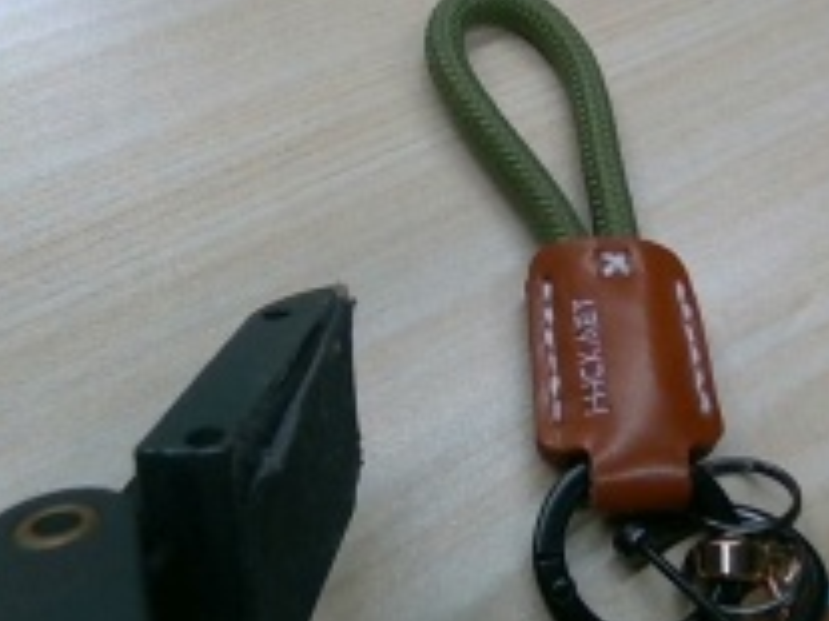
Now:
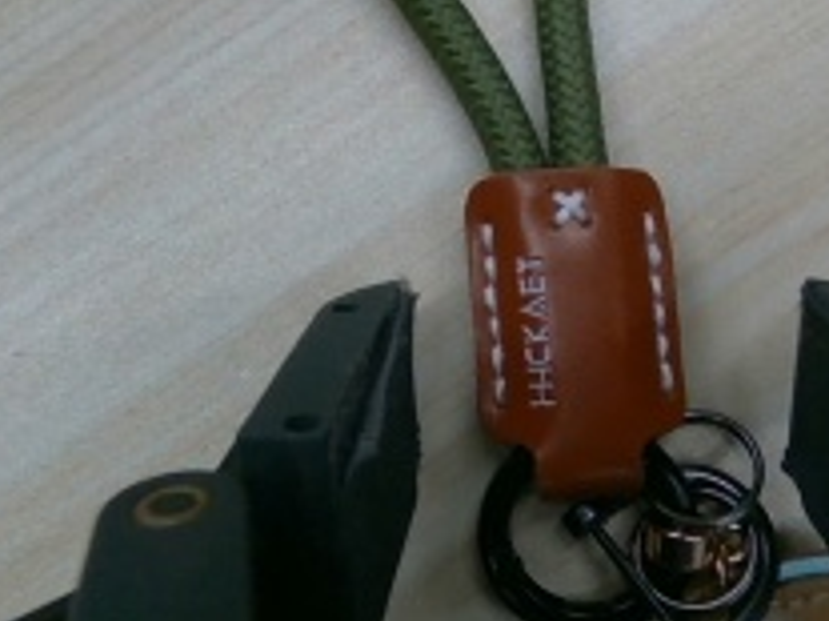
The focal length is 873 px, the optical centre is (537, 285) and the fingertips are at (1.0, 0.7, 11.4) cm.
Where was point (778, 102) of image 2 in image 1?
[772, 237]
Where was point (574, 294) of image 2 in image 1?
[622, 325]
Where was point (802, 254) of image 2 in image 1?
[809, 342]
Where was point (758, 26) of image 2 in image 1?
[751, 186]
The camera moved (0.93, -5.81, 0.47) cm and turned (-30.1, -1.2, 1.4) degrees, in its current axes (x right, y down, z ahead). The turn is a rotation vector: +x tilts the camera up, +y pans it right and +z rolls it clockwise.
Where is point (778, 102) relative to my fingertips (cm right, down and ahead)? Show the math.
Same point in image 1: (772, 237)
Lens distortion: small
Without the rotation = (772, 237) rotated by (30.1, 1.2, -1.4) degrees = (833, -298)
Shift in y = -298 − 102 = -400 px
Pixels from centre = -298 − 285 = -583 px
Depth = (focal length × move down − pixels from centre × move ahead) ÷ shift = (873 × (-5.81) − (-583) × 0.47) ÷ (-400) = (-5072.13 − (-274.01)) ÷ (-400) = -4798.12 ÷ (-400) = 12.0 cm
Right of the camera = (x − centre x) × depth ÷ focal length = (778 − 537) × 12.0 ÷ 873 = 3.3 cm
Down from the camera = (y − centre y) × depth ÷ focal length = (102 − 285) × 12.0 ÷ 873 = -2.5 cm
Offset = (right, down, depth) − fingertips = (3.3, -2.5, 12.0) − (1.0, 0.7, 11.4) = (2.3, -3.2, 0.6) cm
Between the fingers? no
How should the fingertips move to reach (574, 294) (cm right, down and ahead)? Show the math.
Same point in image 1: (622, 325)
Lens distortion: small
Without the rotation = (622, 325) rotated by (30.1, 1.2, -1.4) degrees = (648, -172)
Shift in y = -172 − 294 = -466 px
Pixels from centre = -172 − 285 = -457 px
Depth = (focal length × move down − pixels from centre × move ahead) ÷ shift = (873 × (-5.81) − (-457) × 0.47) ÷ (-466) = (-5072.13 − (-214.79)) ÷ (-466) = -4857.34 ÷ (-466) = 10.4 cm
Right of the camera = (x − centre x) × depth ÷ focal length = (574 − 537) × 10.4 ÷ 873 = 0.4 cm
Down from the camera = (y − centre y) × depth ÷ focal length = (294 − 285) × 10.4 ÷ 873 = 0.1 cm
Offset = (right, down, depth) − fingertips = (0.4, 0.1, 10.4) − (1.0, 0.7, 11.4) = (-0.6, -0.6, -1.0) cm
Between the fingers? yes
